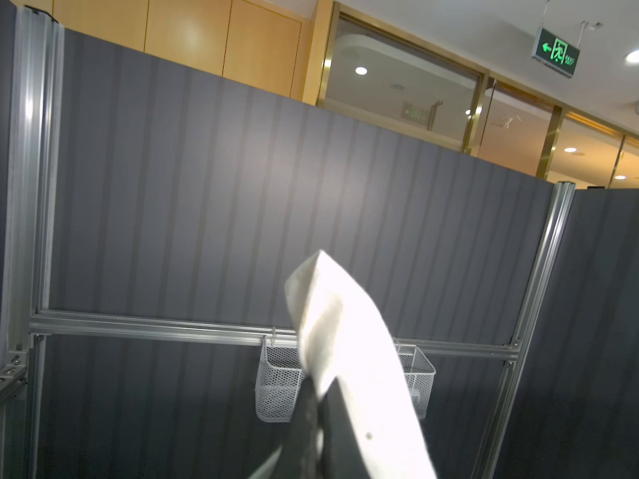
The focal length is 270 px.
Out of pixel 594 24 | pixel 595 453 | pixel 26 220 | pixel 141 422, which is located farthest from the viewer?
pixel 594 24

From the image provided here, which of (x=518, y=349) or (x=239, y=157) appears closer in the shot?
(x=239, y=157)

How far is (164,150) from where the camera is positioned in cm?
50.4

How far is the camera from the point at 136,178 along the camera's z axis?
19.75 inches

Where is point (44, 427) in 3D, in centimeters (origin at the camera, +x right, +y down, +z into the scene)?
(-54.9, 35.0, 53.1)

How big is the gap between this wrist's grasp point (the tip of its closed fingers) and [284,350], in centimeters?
54.6

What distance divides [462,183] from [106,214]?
78.4cm

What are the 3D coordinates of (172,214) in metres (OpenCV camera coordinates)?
(-0.289, -0.046, 0.528)

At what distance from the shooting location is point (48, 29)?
0.410 meters

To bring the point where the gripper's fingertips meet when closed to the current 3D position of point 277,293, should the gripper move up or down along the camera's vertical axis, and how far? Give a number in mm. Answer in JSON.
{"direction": "down", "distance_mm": 65}

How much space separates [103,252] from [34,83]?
0.883 feet

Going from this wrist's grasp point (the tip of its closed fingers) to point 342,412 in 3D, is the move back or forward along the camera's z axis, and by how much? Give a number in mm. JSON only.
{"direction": "back", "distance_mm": 18}

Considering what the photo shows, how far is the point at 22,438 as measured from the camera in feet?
1.664

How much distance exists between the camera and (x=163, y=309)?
0.555 metres

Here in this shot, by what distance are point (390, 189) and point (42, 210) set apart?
0.671 meters

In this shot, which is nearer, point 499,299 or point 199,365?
point 199,365

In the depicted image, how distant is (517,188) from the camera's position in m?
0.729

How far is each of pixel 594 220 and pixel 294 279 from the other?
0.929 m

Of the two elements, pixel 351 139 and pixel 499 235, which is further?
pixel 499 235

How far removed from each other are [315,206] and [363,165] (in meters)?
0.139

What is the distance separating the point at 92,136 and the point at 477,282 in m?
0.930

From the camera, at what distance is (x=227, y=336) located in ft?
1.915

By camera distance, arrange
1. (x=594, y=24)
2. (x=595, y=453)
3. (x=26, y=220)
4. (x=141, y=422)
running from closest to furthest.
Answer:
(x=26, y=220) < (x=141, y=422) < (x=595, y=453) < (x=594, y=24)

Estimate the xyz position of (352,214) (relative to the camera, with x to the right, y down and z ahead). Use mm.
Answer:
(76, -54, 621)

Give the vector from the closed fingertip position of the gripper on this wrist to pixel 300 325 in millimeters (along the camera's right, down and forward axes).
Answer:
(-6, -20, 11)

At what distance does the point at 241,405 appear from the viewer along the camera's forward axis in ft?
2.085

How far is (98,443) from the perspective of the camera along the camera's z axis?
1.851ft
